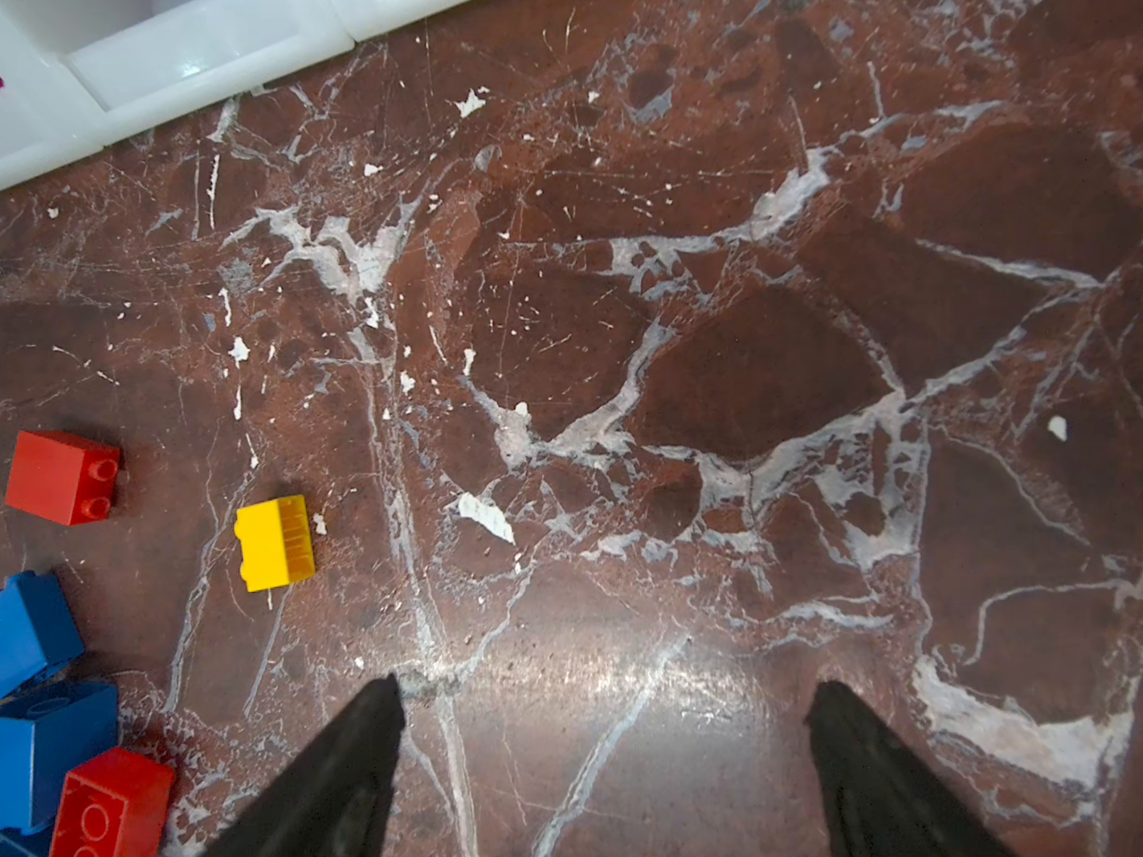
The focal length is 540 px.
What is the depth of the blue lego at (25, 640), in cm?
22.7
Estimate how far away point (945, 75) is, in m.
0.19
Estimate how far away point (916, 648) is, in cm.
18.4
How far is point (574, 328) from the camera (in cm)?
21.2
